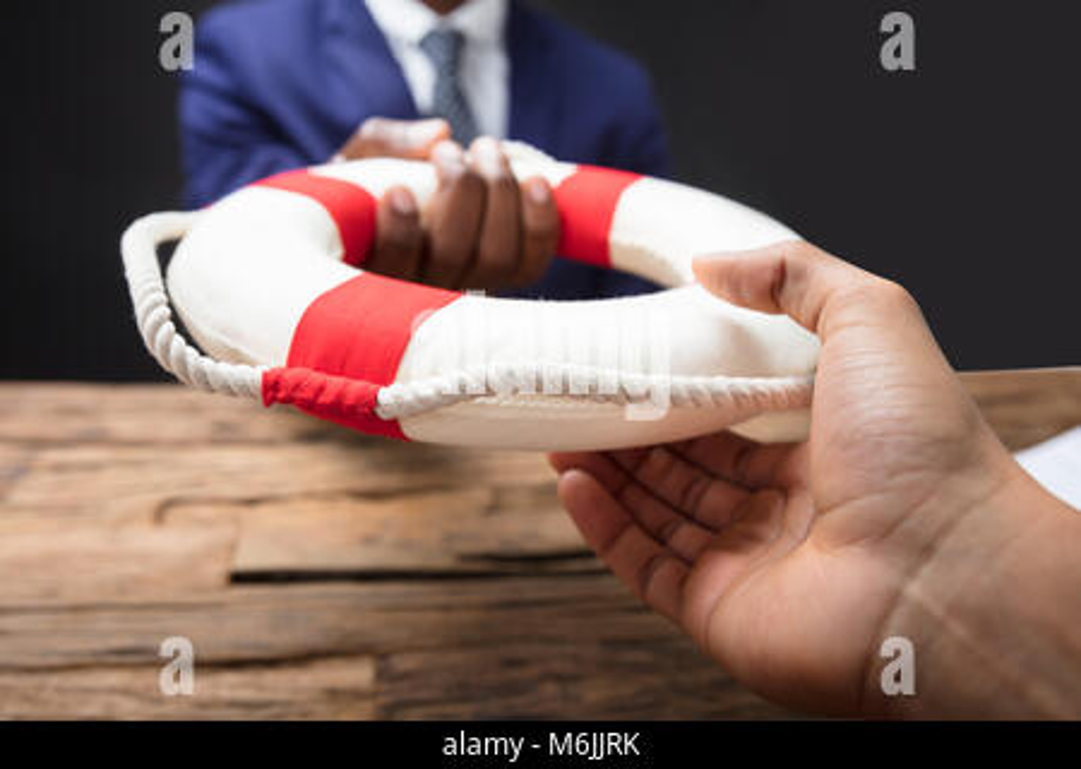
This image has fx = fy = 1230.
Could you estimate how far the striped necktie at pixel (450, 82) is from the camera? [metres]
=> ~1.249 m.
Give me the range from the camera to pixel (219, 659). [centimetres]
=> ~83.4 cm.
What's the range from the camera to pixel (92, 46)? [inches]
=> ~55.7 in.
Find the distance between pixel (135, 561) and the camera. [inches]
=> ~36.7 in.
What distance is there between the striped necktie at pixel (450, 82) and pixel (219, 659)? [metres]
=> ~0.656 m.
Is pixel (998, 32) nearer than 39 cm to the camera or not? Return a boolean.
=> False
